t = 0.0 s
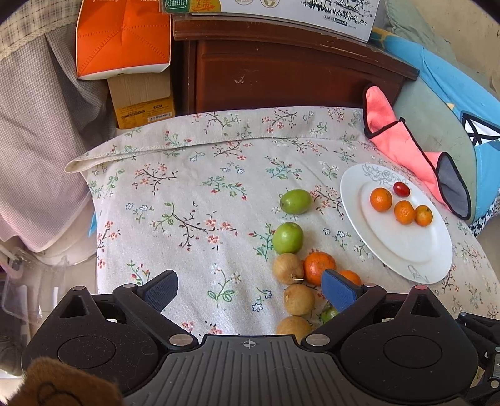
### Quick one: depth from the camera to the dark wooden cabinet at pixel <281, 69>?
314 mm

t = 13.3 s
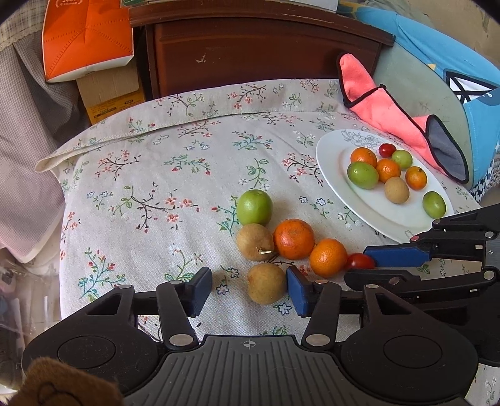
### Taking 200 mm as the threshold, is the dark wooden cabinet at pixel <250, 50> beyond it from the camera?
yes

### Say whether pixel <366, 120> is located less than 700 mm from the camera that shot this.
yes

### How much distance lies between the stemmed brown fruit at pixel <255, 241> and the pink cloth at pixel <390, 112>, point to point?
393 mm

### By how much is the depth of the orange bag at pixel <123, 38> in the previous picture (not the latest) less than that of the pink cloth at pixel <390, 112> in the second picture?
100 mm

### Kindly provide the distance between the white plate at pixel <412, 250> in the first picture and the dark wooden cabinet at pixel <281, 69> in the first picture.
329 mm

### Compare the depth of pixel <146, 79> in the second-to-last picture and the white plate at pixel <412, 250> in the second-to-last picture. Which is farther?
pixel <146, 79> in the second-to-last picture

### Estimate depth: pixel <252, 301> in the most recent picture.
163 mm

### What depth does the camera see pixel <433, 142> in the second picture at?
329 mm

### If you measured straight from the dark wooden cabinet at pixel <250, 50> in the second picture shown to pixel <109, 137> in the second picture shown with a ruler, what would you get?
246 mm

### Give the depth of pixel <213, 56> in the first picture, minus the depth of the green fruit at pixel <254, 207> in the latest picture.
86 mm

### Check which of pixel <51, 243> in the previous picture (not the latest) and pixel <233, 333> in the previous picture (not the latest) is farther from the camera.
pixel <51, 243> in the previous picture (not the latest)

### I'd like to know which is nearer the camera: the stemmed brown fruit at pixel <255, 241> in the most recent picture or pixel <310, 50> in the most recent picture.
the stemmed brown fruit at pixel <255, 241> in the most recent picture

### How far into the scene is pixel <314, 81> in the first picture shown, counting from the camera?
347 mm

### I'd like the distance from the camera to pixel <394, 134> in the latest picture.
359 mm

